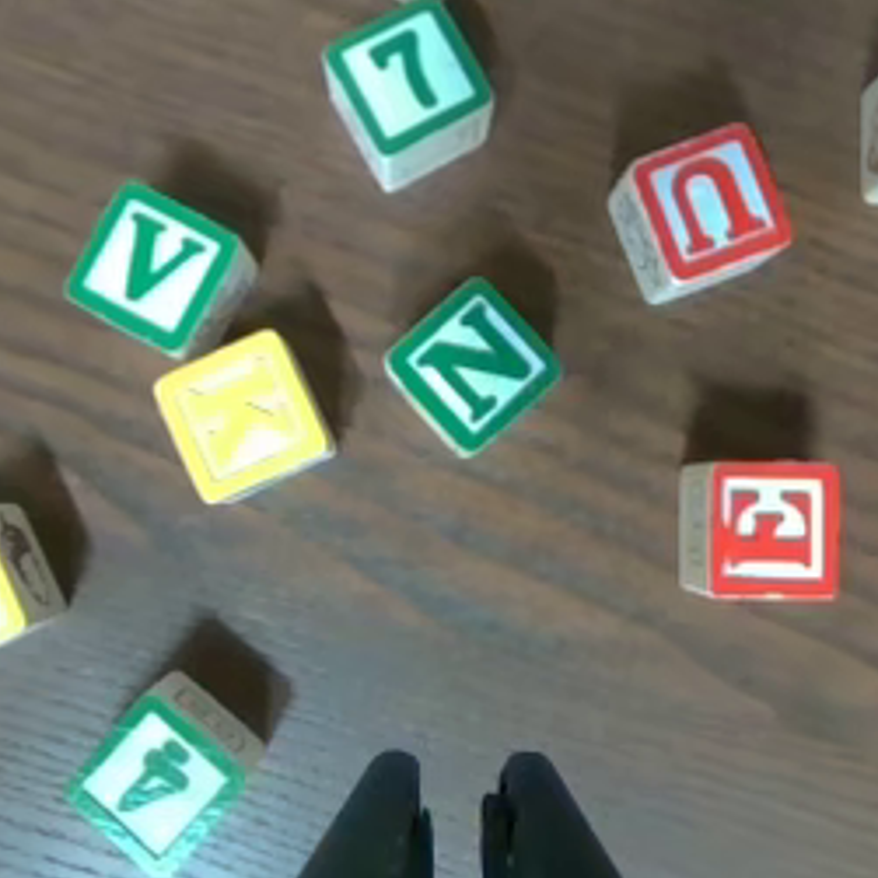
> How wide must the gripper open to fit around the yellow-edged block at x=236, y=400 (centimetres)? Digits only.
3.1
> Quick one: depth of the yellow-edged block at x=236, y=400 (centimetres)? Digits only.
25.1
